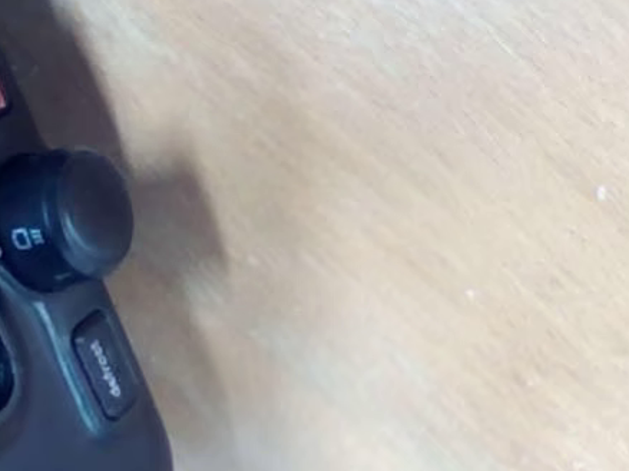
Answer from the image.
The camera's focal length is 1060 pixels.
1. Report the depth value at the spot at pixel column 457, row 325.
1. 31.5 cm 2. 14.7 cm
1. 31.5 cm
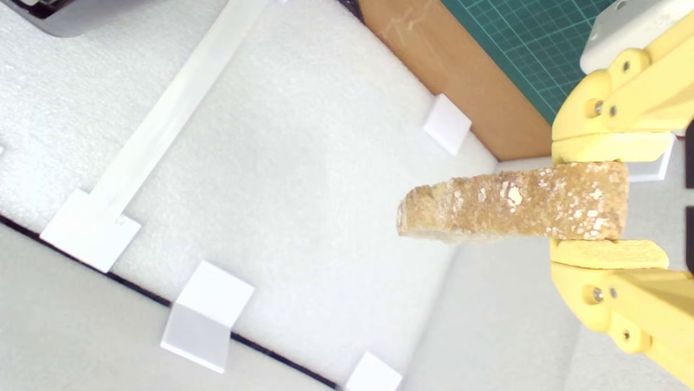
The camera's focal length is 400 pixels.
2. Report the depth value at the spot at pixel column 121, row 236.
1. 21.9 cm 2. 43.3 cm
2. 43.3 cm
